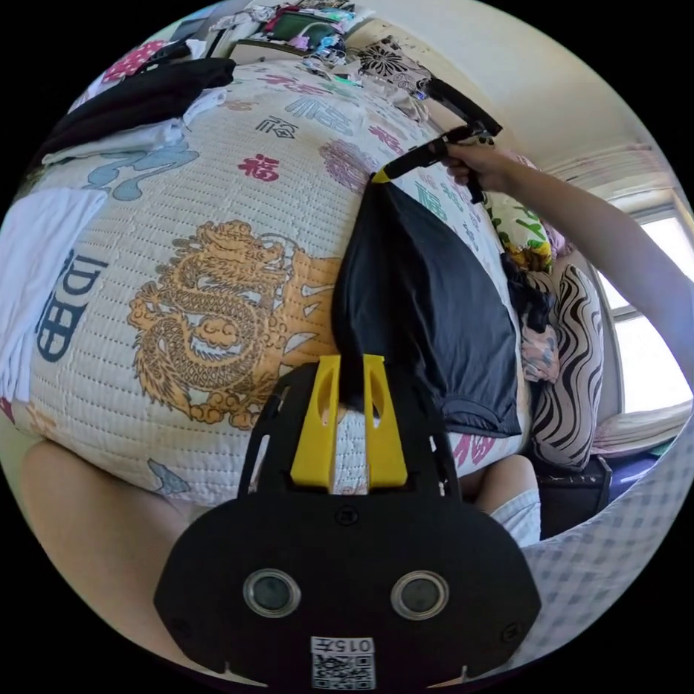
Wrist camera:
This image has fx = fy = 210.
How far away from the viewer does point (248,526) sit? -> 0.040 m.
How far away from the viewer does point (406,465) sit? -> 0.063 m.
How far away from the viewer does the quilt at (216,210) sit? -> 0.163 m.
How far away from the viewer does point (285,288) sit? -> 0.192 m.
